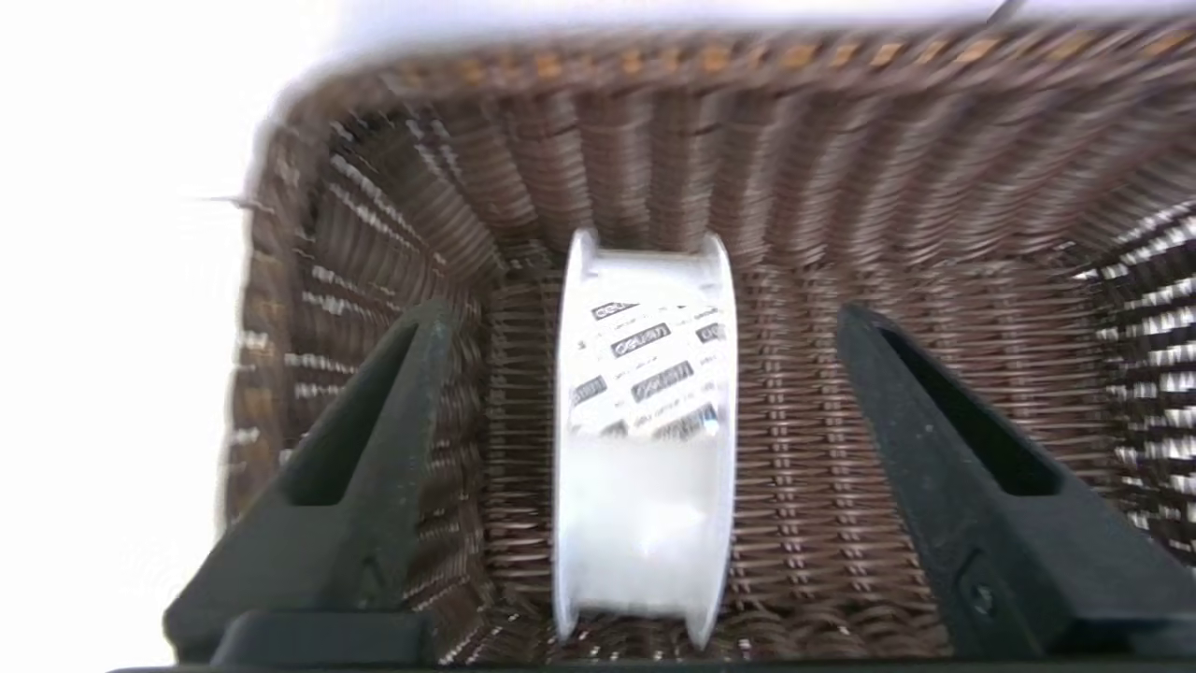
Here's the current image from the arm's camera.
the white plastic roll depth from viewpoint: 0.127 m
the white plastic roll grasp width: 0.038 m
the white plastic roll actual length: 0.088 m
